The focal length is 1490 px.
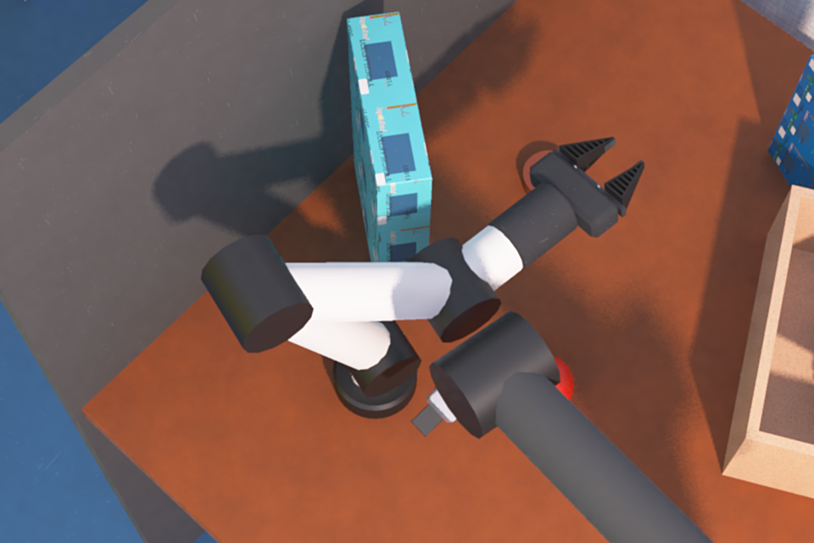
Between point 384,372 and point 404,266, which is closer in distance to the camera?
point 404,266

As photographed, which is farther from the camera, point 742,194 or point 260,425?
point 742,194

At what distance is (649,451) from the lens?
63.46 inches

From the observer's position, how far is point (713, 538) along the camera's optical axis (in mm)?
1572

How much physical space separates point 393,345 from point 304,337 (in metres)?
0.186

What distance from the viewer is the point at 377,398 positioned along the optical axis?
159.9 centimetres

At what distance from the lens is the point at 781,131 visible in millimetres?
1719

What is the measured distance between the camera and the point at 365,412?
1607 millimetres

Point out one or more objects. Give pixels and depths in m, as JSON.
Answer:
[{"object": "box", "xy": [387, 140], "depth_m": 1.428}]

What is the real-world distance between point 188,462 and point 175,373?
0.344 feet

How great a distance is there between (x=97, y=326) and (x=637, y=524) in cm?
63.7

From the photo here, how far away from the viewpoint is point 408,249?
5.061ft

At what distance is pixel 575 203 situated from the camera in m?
1.459

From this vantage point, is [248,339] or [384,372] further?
[384,372]

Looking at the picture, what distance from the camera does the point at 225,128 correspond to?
1463 millimetres

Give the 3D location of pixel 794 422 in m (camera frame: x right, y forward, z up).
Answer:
(0.424, 1.624, -0.165)

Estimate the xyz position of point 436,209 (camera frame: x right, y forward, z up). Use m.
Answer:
(0.034, 1.736, 0.072)

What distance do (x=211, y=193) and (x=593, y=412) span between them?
1.571ft
